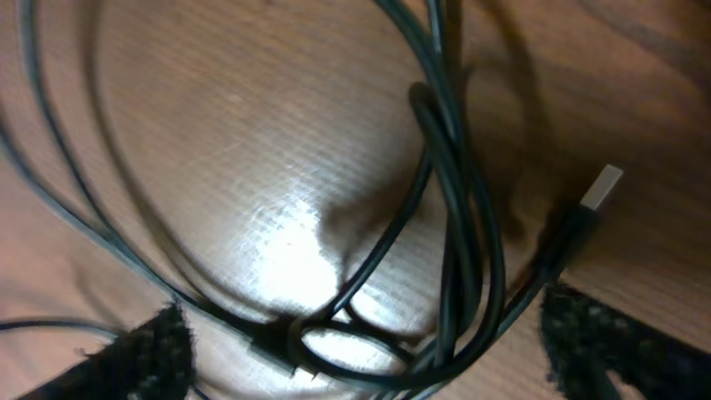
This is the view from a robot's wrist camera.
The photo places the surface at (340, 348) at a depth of 5.6 inches.
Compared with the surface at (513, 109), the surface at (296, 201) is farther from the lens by 1.0 inches.
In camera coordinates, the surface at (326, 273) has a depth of 5.4 inches.
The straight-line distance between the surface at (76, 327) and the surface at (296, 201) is 5.7 inches.
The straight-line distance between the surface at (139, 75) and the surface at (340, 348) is 5.4 inches.
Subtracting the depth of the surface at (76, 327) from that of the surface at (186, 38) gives -1.8 inches.
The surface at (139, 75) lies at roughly 5.8 inches from the camera.
